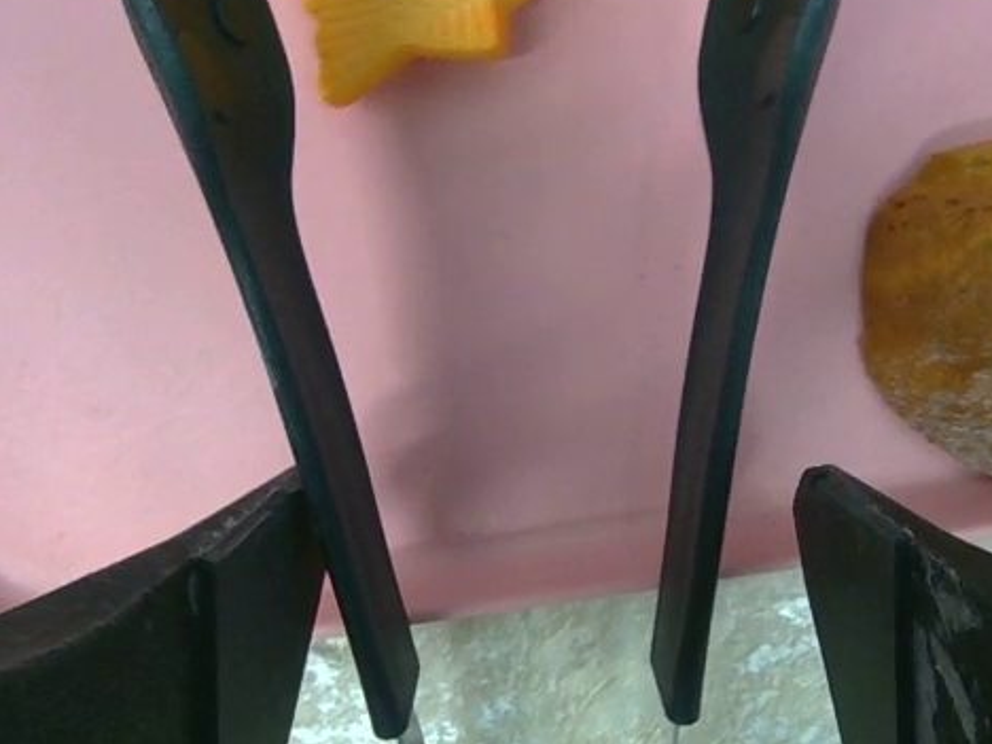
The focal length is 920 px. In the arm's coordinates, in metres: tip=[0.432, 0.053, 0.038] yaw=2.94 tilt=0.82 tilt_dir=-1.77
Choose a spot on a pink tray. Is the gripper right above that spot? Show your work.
Pink tray: at (22, 348)
Spot straight below the gripper: (563, 465)
Error right in the picture ≈ -0.095 m
Error up in the picture ≈ 0.021 m
Picture right, in the arm's axes = (cos(yaw), sin(yaw)) = (cos(2.94), sin(2.94)) = (-0.980, 0.200)
Picture up, in the arm's axes = (-sin(yaw), cos(yaw)) = (-0.200, -0.980)
Move = error right × picture right + error up × picture up = -0.095 × (-0.980, 0.200) + 0.021 × (-0.200, -0.980) = (0.089, -0.040) m
New position = tip + move = (0.432, 0.053) + (0.089, -0.040) = (0.521, 0.013) m
Distance to move = √(0.089² + (-0.040)²) = 0.098 m
Lined up (within 0.02 m)? 0.098 ≥ 0.02, so no
